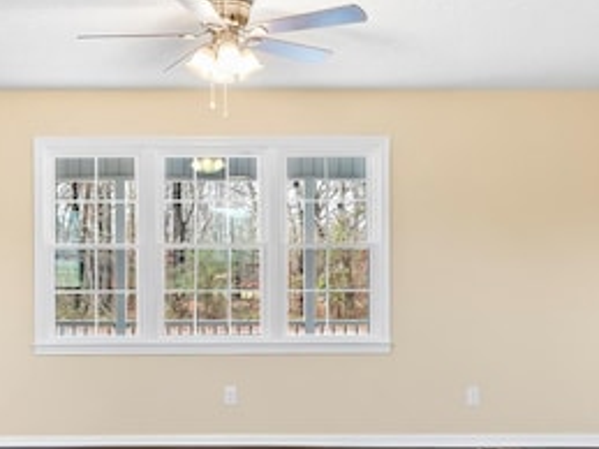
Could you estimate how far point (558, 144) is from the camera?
5810 millimetres

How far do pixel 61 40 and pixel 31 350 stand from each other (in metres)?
2.17

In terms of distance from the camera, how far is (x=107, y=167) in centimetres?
542

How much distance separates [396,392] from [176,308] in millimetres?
1648

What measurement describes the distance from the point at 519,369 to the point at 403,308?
91 centimetres

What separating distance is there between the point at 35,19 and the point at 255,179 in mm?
2159

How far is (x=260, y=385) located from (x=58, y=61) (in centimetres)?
253

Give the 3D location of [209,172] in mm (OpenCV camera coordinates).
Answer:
(-658, -363, 5535)

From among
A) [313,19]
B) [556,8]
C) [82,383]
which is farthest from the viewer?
[82,383]

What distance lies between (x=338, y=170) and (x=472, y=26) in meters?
1.65

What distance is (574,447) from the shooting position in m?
5.59

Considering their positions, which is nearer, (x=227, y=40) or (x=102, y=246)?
(x=227, y=40)

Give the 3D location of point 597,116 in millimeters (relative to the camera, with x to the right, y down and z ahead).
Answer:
(2014, -717, 5868)

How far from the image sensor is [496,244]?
18.7ft

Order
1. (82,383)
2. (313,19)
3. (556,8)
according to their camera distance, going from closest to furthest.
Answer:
(313,19) < (556,8) < (82,383)

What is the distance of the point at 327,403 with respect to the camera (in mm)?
5438

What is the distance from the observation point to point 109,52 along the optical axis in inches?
173

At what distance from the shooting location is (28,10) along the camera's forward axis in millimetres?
3651

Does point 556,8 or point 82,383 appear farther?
point 82,383

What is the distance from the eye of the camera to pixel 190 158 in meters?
5.51

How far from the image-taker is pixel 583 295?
18.9ft

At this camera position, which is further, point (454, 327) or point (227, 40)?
point (454, 327)

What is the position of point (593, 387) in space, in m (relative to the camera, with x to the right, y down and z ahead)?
(2.01, 1.16, 5.72)
